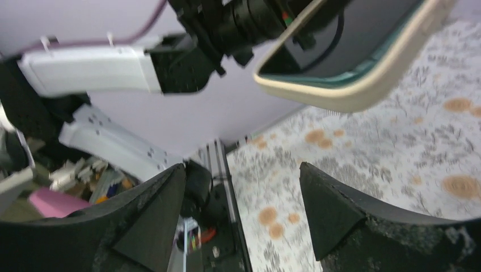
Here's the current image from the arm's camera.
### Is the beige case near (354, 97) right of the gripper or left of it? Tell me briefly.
Right, as far as I can tell.

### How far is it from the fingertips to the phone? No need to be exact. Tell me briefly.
Around 8 centimetres, I'd say.

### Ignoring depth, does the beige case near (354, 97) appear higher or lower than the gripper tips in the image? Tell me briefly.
In the image, the beige case near (354, 97) appears higher than the gripper tips.

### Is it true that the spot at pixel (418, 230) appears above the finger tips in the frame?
No.

